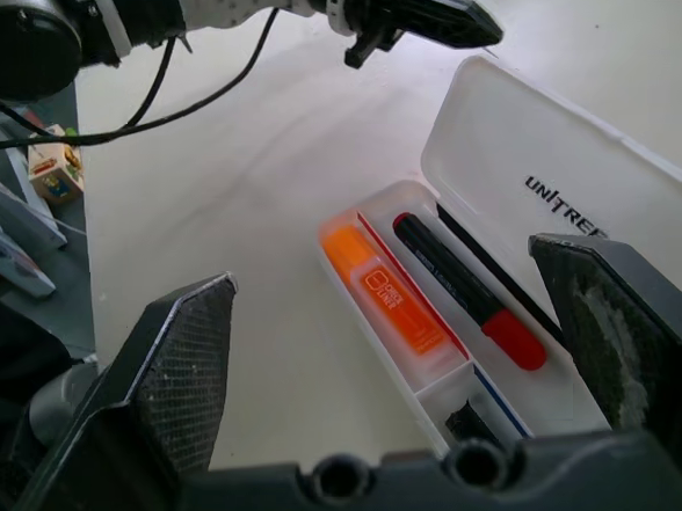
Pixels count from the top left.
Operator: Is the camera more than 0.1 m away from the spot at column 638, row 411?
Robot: Nope
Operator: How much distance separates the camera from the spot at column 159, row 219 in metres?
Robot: 0.352
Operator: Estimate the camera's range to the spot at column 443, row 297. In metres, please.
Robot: 0.273
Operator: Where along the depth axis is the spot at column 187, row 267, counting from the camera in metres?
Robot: 0.320
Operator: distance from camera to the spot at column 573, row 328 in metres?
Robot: 0.089
